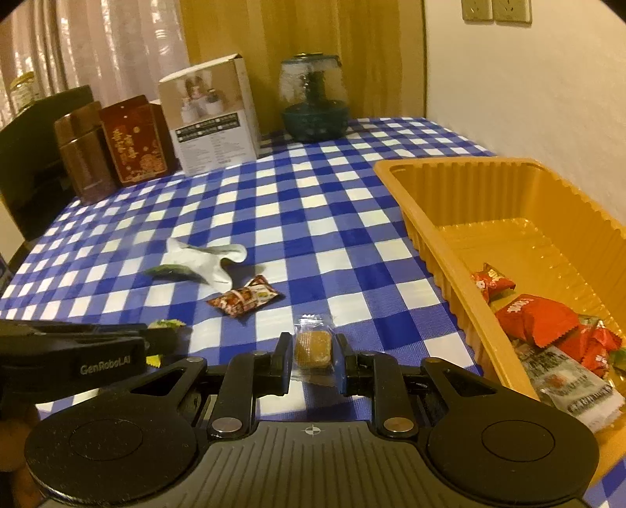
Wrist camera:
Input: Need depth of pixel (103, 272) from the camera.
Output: 28.3 centimetres
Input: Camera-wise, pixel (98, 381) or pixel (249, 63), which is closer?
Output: pixel (98, 381)
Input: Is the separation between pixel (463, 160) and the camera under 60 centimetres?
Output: yep
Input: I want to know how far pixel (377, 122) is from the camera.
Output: 56.9 centimetres
